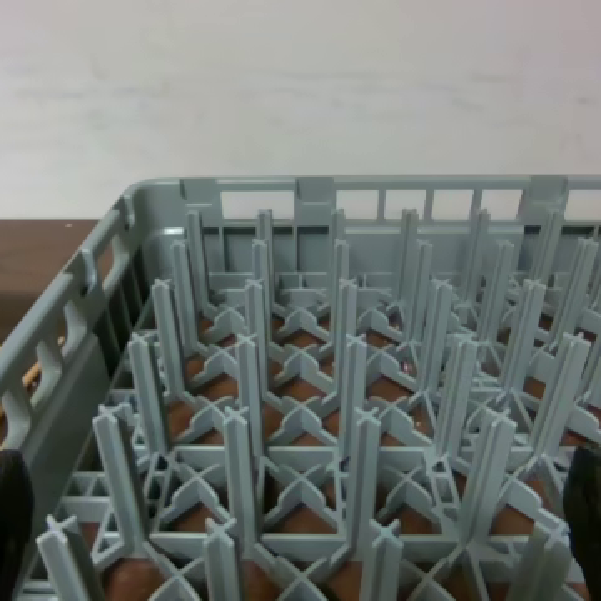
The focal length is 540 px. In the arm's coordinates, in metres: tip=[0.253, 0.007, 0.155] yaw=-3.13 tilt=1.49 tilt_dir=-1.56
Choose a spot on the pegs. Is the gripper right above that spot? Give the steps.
Pegs: pixel (456, 388)
Going straight down, the gripper lands: below the picture
Offset right in the picture: about 0.084 m
Offset up in the picture: about 0.159 m
Picture right, in the arm's axes = (cos(yaw), sin(yaw)) = (cos(-3.13), sin(-3.13)) = (-1.000, -0.012)
Picture up, in the arm's axes = (-sin(yaw), cos(yaw)) = (0.012, -1.000)
Move = offset right * picture right + offset up * picture up = 0.084 * (-1.000, -0.012) + 0.159 * (0.012, -1.000) = (-0.082, -0.160) m
New position = tip + move = (0.253, 0.007) + (-0.082, -0.160) = (0.171, -0.153) m
Distance to move = sqrt((-0.082)^2 + (-0.160)^2) = 0.180 m
Lined up (within 0.02 m)? 0.180 >= 0.02, so no
